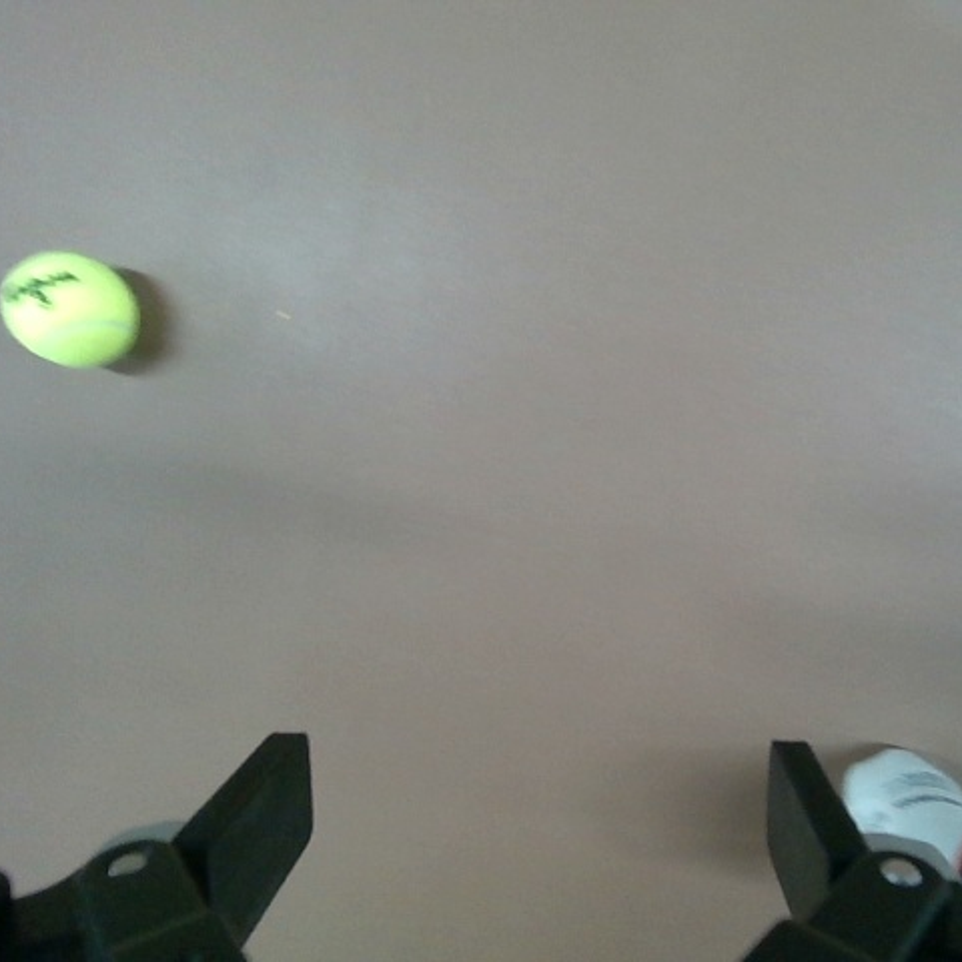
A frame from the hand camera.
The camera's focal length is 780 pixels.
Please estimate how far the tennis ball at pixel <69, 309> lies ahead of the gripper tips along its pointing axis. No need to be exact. 30cm ahead.
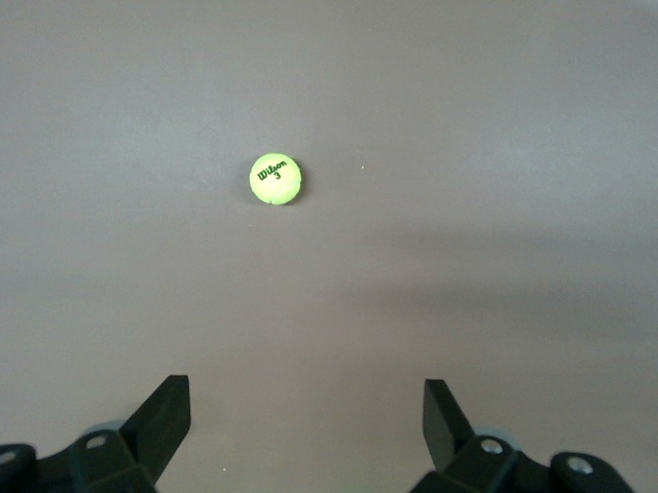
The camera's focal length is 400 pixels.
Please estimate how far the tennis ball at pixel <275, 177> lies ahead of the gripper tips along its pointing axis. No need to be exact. 36cm ahead.
